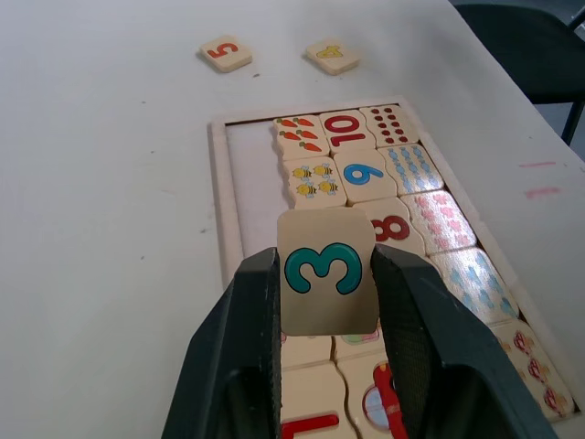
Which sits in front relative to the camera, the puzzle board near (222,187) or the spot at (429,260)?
The spot at (429,260), I think.
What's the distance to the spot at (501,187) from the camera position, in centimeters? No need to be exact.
The spot at (501,187) sits about 20 cm away.
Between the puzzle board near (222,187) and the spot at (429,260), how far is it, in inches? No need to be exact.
That's roughly 4 in.
